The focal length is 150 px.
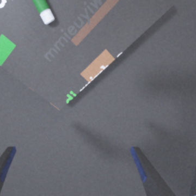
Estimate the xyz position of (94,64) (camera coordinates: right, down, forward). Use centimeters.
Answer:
(-0.4, -3.4, 15.3)

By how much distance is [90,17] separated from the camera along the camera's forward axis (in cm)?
13.1

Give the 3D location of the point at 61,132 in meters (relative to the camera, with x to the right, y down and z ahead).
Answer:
(-0.057, 0.053, 0.220)

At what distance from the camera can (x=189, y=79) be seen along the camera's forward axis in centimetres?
21.3

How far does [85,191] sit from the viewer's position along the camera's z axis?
1.012 feet

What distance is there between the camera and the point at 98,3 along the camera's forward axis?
0.417 feet

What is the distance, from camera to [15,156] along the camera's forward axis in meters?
0.228

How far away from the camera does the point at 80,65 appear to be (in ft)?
0.492

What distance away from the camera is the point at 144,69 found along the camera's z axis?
7.64 inches

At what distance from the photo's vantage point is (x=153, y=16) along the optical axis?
142mm

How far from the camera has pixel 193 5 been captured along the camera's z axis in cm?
16.9

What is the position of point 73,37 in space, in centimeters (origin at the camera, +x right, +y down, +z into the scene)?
(-2.4, -5.6, 13.6)
